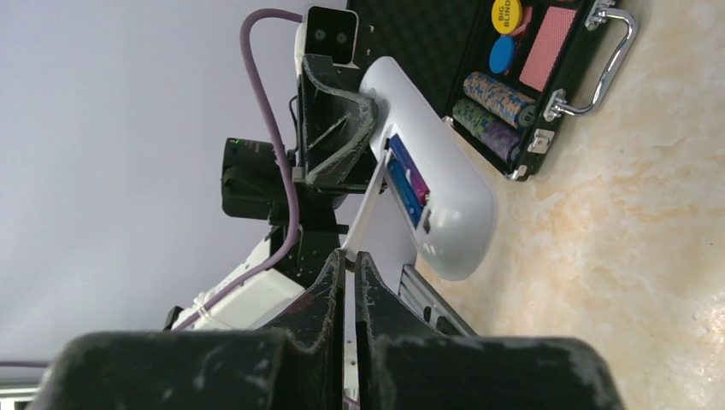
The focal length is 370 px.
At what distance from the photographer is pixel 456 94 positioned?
1.980 feet

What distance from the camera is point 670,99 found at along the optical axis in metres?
0.316

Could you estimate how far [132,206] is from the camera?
27.48 inches

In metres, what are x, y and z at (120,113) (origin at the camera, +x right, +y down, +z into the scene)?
(-0.432, -0.169, 0.653)

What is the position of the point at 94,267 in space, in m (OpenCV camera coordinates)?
(-0.521, 0.117, 0.709)

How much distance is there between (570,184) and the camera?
1.364ft

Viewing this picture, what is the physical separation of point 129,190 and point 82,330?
0.308 m

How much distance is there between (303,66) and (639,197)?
31.9cm

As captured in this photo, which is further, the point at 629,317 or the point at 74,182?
the point at 74,182

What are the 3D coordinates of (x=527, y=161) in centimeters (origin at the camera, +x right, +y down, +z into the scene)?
(20.0, -5.6, 44.6)

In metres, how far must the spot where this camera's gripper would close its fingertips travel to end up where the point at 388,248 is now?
0.709

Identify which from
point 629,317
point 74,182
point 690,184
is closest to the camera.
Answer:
point 690,184

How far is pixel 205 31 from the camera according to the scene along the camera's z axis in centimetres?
65.2

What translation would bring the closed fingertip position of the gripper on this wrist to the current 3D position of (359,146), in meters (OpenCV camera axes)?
(0.002, -0.054, 0.054)

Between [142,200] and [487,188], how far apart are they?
28.92 inches

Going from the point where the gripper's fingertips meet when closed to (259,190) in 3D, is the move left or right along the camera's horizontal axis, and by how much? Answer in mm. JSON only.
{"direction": "left", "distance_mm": 87}

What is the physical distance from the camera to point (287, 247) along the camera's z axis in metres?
0.348

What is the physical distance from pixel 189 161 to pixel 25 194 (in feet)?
0.928

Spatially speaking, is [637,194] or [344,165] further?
[637,194]

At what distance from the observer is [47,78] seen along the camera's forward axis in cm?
61.5

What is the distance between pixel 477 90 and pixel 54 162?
2.391 ft

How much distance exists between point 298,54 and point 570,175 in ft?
1.058

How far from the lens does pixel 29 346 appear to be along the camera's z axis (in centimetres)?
71.8

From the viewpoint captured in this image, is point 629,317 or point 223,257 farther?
point 223,257

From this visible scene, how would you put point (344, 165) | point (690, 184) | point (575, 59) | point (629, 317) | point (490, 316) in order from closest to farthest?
point (344, 165), point (690, 184), point (629, 317), point (575, 59), point (490, 316)

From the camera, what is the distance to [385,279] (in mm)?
876

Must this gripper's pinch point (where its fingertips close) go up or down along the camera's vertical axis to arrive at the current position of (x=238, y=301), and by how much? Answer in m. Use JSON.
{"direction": "down", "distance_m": 0.081}
